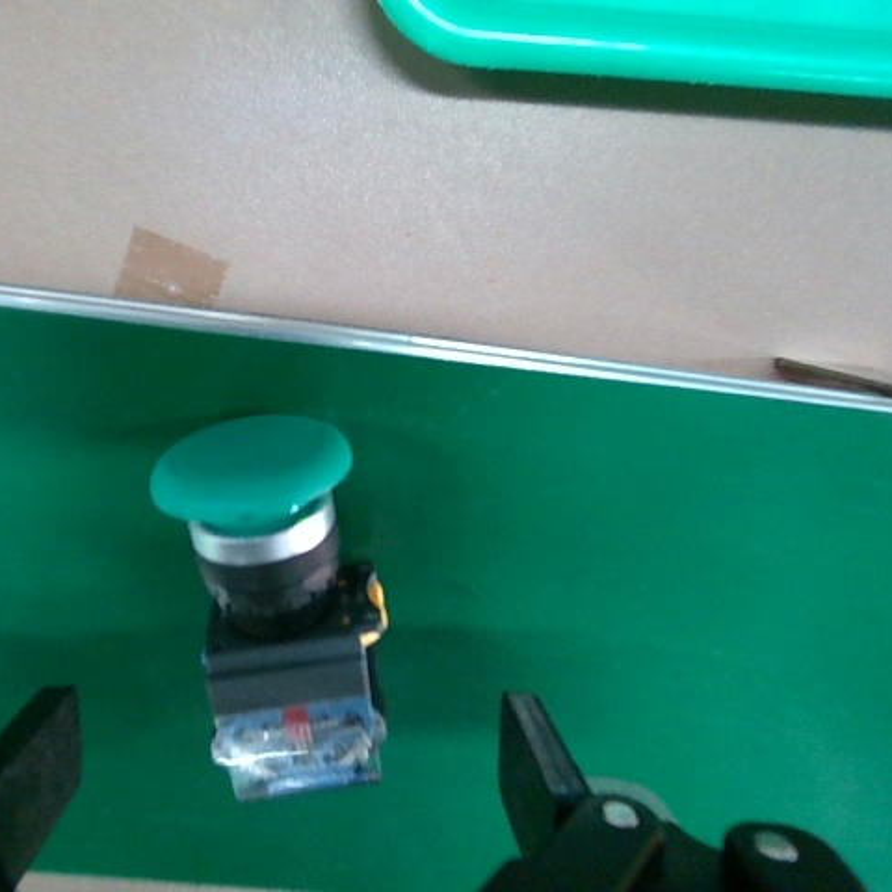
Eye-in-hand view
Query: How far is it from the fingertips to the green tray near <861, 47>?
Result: 22.6 centimetres
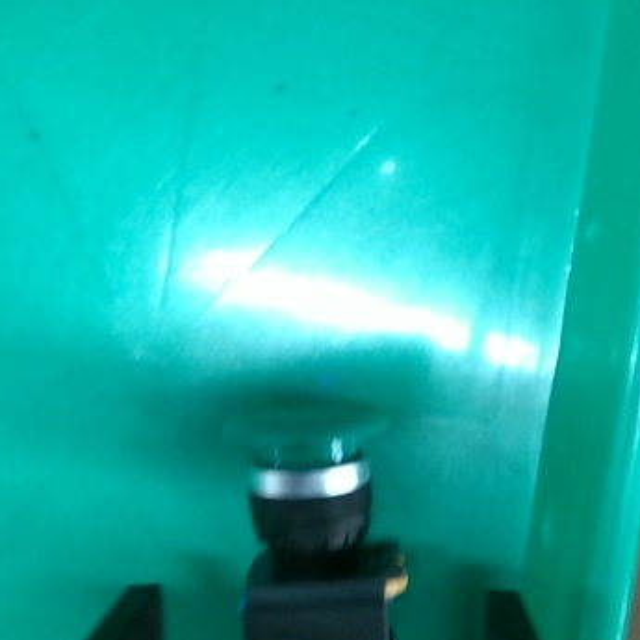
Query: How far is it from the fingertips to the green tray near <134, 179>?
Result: 12.3 centimetres
